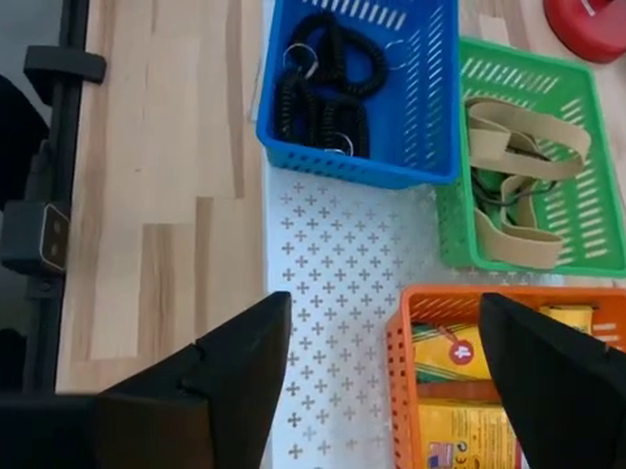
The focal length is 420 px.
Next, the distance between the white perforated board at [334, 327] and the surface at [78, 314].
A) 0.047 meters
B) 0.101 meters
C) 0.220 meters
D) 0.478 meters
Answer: C) 0.220 meters
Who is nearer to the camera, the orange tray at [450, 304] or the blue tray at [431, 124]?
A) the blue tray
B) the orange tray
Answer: B) the orange tray
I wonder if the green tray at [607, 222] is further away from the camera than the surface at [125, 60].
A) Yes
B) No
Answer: B) No
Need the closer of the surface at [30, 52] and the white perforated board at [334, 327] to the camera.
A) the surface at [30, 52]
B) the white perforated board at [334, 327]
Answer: B) the white perforated board at [334, 327]
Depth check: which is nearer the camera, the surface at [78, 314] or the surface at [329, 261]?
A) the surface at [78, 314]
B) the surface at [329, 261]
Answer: B) the surface at [329, 261]
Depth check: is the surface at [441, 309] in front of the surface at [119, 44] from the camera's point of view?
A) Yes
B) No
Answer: A) Yes
